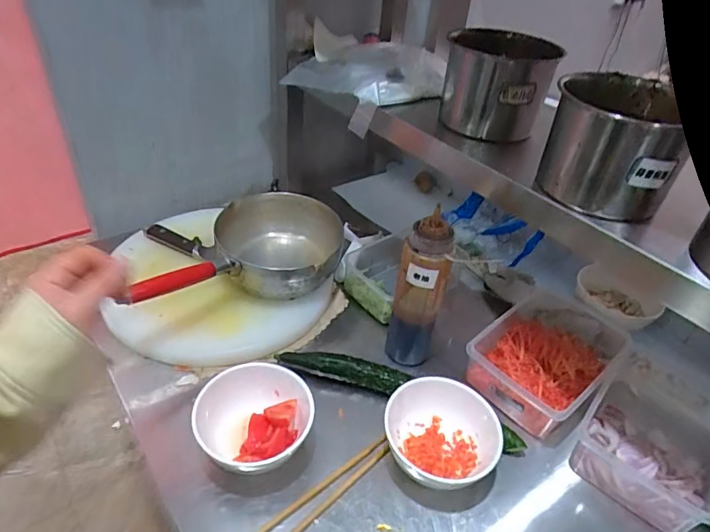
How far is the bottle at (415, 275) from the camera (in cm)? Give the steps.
Edges: (437, 204), (405, 366)
Real size ≈ 23.0 cm
Size in the image = √((437 − 405)² + (366 − 204)²) = 165 px
Focal length ≈ 480 px
Distance from the camera = focal length × real size ÷ size in the image = 480 × 23.0 ÷ 165 = 66.9 cm
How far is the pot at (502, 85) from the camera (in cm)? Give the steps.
Edges: (448, 55), (565, 55)
Real size ≈ 16.6 cm
Size in the image = 565 − 448 = 117 px
Distance from the camera = focal length × real size ÷ size in the image = 480 × 16.6 ÷ 117 = 68.1 cm
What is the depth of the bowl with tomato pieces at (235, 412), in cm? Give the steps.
Edges: (191, 418), (314, 418)
Real size ≈ 14.8 cm
Size in the image = 314 − 191 = 123 px
Distance from the camera = focal length × real size ÷ size in the image = 480 × 14.8 ÷ 123 = 57.8 cm
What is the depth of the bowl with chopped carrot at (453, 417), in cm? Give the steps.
Edges: (385, 433), (502, 433)
Real size ≈ 14.4 cm
Size in the image = 502 − 385 = 117 px
Distance from the camera = focal length × real size ÷ size in the image = 480 × 14.4 ÷ 117 = 59.1 cm
